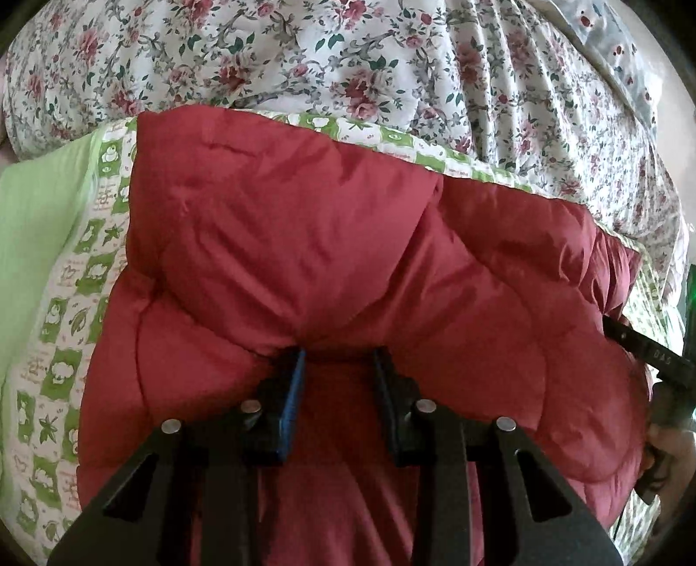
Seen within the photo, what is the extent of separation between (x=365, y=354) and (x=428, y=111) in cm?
26.4

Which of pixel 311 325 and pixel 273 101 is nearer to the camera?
pixel 311 325

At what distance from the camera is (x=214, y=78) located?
7.41 inches

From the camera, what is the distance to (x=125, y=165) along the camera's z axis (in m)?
0.198

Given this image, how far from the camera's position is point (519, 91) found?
0.711ft

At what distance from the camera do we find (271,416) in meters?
0.070

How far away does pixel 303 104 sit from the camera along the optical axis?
0.229m

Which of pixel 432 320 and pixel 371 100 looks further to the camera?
pixel 371 100

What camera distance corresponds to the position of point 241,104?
0.712ft

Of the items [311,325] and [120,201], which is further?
[120,201]

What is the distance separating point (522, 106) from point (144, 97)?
1.483 feet

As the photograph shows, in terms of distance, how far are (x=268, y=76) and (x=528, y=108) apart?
314 millimetres

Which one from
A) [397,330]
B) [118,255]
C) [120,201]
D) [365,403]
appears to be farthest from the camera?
[120,201]

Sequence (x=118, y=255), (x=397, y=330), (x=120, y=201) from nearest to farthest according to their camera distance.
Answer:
(x=397, y=330), (x=118, y=255), (x=120, y=201)

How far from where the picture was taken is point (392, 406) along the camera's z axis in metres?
0.079

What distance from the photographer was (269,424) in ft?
0.220

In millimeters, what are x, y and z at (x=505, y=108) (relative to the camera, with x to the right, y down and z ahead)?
(195, -212, 237)

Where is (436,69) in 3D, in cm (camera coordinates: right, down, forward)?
(9.4, -21.6, 20.1)

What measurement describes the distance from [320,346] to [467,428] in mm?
70

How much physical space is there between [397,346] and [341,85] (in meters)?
0.248

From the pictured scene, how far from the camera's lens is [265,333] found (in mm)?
108

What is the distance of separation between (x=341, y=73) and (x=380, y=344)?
24.8 cm

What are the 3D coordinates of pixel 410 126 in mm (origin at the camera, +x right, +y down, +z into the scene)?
(70, -171, 257)
